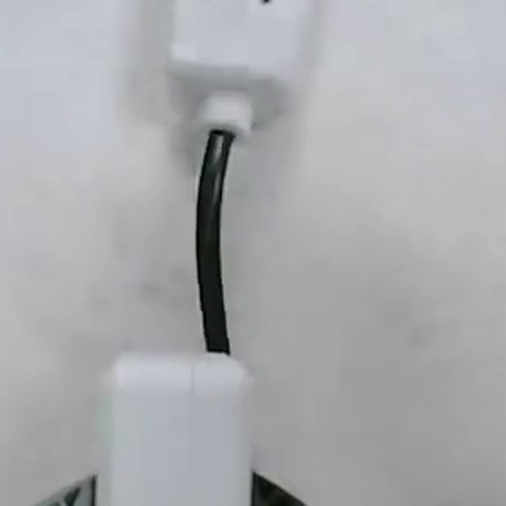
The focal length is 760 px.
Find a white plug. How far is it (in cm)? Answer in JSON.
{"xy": [244, 27], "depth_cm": 15.2}
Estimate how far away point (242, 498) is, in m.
0.111
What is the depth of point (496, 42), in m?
0.146
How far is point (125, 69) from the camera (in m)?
0.158
